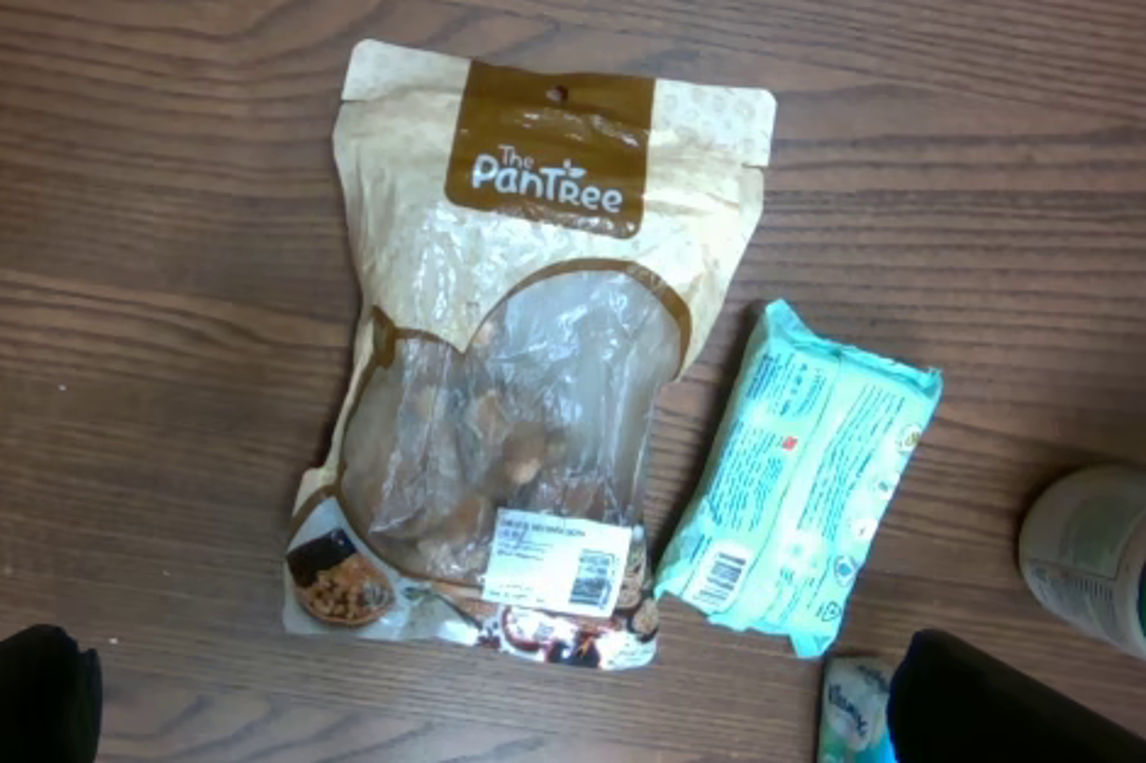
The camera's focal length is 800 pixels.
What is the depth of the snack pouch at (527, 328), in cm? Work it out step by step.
Physical size ≈ 21.4 cm
Edge pixels: (487, 644), (560, 76)
Size in pixels = √((560 - 487)² + (644 - 76)²) = 573 px
Depth = focal length × physical size / size in pixels = 800 × 21.4 / 573 = 29.9 cm
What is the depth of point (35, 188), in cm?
30.0
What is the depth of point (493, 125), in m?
0.281
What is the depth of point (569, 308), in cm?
28.1
